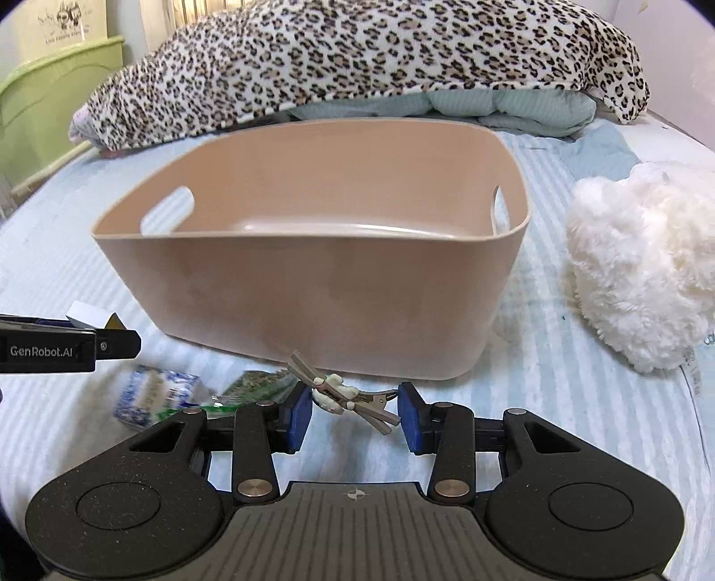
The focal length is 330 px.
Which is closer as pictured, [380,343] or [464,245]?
[464,245]

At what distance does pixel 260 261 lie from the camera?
145 mm

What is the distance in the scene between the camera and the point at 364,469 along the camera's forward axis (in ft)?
0.577

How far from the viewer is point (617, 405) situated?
177 millimetres

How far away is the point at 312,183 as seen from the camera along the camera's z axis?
31.9 cm

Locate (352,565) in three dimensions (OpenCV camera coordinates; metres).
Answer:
(0.000, 0.038, 0.040)

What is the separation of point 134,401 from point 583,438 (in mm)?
299

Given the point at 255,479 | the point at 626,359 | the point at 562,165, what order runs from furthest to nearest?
the point at 562,165
the point at 626,359
the point at 255,479

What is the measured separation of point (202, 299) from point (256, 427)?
12.6 cm

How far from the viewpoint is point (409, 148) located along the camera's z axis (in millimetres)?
272

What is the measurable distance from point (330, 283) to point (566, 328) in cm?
19.6

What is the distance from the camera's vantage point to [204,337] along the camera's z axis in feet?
0.735

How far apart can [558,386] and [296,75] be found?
0.674 m

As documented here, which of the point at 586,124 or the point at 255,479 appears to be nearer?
the point at 255,479

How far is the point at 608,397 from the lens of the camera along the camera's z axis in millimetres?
183

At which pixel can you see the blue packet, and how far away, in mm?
(154, 396), 189 mm

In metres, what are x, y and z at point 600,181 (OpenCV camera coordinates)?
(0.175, -0.095, 0.177)

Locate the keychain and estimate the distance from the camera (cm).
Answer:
(342, 396), 12.7 cm

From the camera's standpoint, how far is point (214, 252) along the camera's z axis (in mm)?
147
